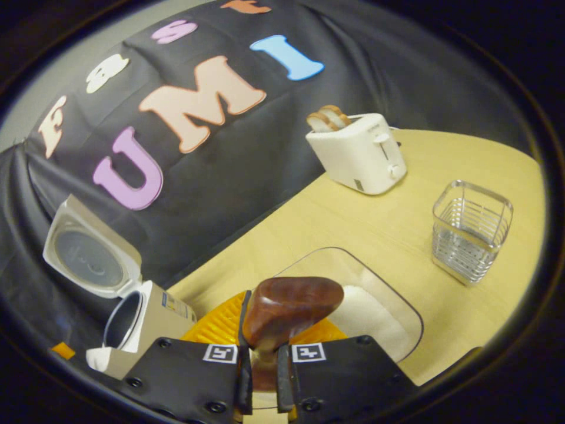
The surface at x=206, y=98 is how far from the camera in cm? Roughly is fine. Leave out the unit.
48
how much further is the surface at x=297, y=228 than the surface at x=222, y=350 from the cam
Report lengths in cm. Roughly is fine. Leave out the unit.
41
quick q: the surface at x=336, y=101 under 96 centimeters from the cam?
Yep
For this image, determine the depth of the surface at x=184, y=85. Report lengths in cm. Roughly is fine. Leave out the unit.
44
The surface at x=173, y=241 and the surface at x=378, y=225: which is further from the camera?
surface at x=173, y=241
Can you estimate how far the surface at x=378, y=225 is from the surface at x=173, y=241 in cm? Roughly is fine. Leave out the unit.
70
